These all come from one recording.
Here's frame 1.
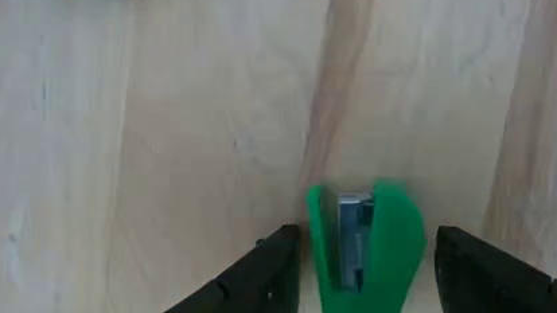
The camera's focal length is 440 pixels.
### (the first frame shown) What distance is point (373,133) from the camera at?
Approximately 10.7 centimetres.

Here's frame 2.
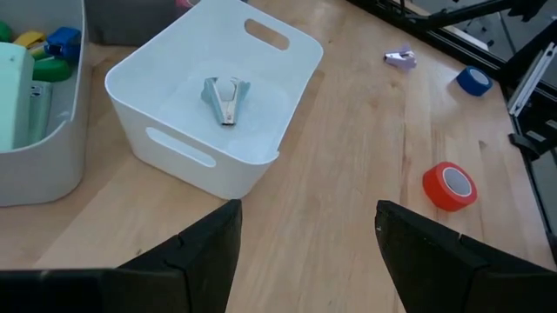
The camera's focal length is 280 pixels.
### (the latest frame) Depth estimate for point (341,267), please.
Approximately 26.5 centimetres.

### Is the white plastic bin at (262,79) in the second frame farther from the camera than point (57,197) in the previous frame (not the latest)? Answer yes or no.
Yes.

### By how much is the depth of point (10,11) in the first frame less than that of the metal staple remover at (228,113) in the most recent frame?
18.1 centimetres.

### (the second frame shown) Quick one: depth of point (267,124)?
Approximately 32.9 centimetres.

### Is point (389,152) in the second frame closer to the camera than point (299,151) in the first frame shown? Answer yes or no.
No.

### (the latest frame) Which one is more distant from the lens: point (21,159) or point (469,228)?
Point (469,228).

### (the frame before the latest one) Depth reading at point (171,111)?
Approximately 11.4 centimetres.

